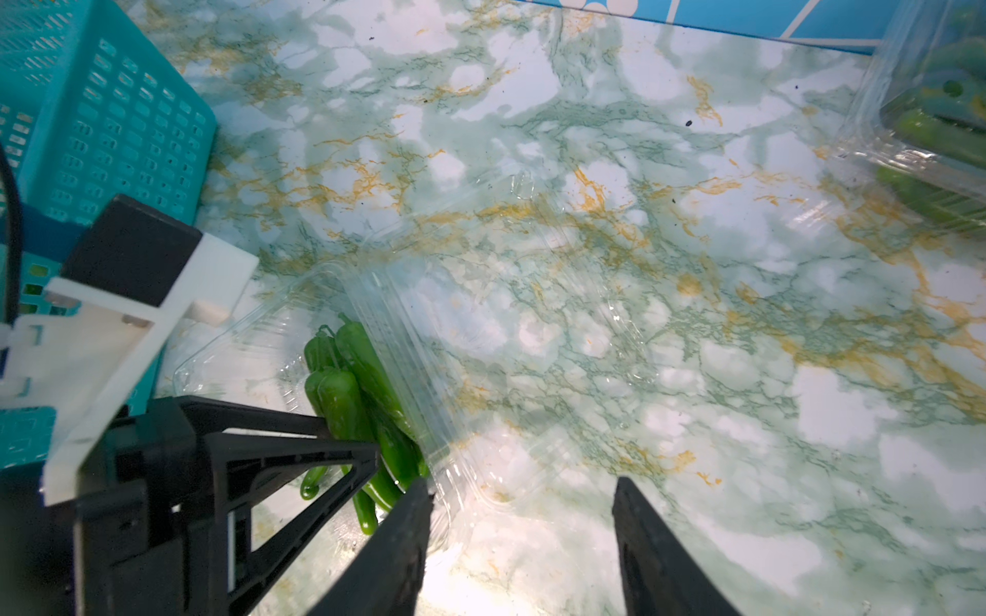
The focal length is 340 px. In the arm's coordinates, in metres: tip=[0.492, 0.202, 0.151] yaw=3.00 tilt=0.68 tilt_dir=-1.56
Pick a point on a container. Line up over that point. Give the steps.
Container: at (474, 289)
Going straight down, the gripper lands at: (537, 431)
Offset right in the image: about -0.044 m
Offset up in the image: about 0.090 m
Image right, in the arm's axes = (cos(yaw), sin(yaw)) = (cos(3.00), sin(3.00)) = (-0.990, 0.141)
Image up, in the arm's axes = (-sin(yaw), cos(yaw)) = (-0.141, -0.990)
Move = offset right * image right + offset up * image up = -0.044 * (-0.990, 0.141) + 0.090 * (-0.141, -0.990) = (0.031, -0.095) m
Goal = tip + move = (0.492, 0.202) + (0.031, -0.095) = (0.523, 0.107) m
Distance to move = sqrt(0.031^2 + (-0.095)^2) = 0.100 m
Lined up before the move (within 0.02 m)? 0.100 >= 0.02, so no
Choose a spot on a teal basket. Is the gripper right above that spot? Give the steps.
Teal basket: at (108, 127)
Going straight down, the gripper lands at: (537, 431)
Offset right in the image: about -0.271 m
Offset up in the image: about 0.178 m
Image right, in the arm's axes = (cos(yaw), sin(yaw)) = (cos(3.00), sin(3.00)) = (-0.990, 0.141)
Image up, in the arm's axes = (-sin(yaw), cos(yaw)) = (-0.141, -0.990)
Move = offset right * image right + offset up * image up = -0.271 * (-0.990, 0.141) + 0.178 * (-0.141, -0.990) = (0.243, -0.214) m
Goal = tip + move = (0.492, 0.202) + (0.243, -0.214) = (0.735, -0.012) m
Distance to move = sqrt(0.243^2 + (-0.214)^2) = 0.324 m
Lined up (within 0.02 m)? 0.324 >= 0.02, so no
